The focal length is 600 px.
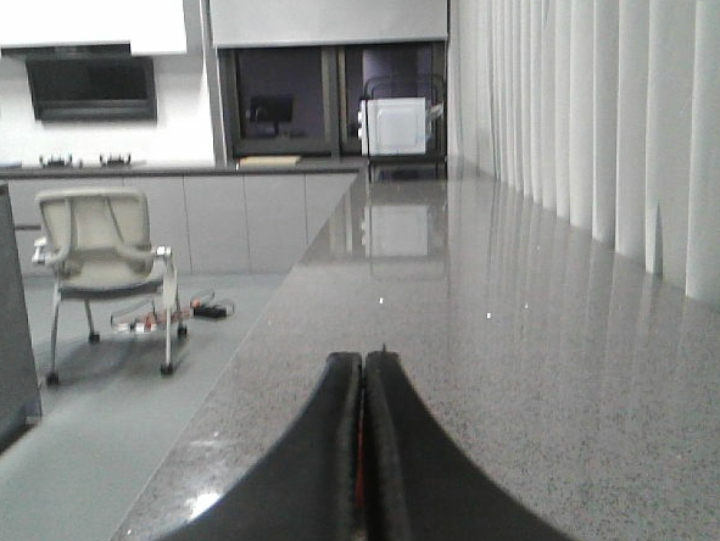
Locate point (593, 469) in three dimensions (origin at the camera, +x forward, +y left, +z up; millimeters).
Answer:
(488, -185, -157)

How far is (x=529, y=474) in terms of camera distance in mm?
486

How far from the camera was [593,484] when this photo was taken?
0.47 metres

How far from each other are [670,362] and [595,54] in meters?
0.81

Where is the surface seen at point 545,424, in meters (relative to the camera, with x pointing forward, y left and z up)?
(0.561, -0.169, -0.141)

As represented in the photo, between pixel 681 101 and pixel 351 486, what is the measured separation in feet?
3.45

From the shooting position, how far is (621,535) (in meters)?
0.41

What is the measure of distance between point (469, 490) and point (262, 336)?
763 millimetres

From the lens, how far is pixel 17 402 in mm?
2298

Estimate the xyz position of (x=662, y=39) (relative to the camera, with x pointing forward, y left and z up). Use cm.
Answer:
(97.5, -49.3, 37.8)

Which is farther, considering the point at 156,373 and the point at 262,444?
the point at 156,373

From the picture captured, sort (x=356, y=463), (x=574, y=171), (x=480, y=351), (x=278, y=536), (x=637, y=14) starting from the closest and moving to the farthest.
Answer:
(x=278, y=536) → (x=356, y=463) → (x=480, y=351) → (x=637, y=14) → (x=574, y=171)

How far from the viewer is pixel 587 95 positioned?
1388mm

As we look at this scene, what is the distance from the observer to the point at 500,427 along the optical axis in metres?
0.56

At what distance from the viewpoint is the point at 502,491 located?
79 mm

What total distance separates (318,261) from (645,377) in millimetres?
721

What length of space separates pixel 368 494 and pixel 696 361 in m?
0.70

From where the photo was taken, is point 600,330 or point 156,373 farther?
point 156,373

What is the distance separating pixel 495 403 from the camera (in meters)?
0.60

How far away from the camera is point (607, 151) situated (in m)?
1.25

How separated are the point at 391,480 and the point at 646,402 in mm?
591

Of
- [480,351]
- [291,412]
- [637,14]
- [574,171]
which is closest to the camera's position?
[291,412]

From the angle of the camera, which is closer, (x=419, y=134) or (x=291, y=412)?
(x=291, y=412)
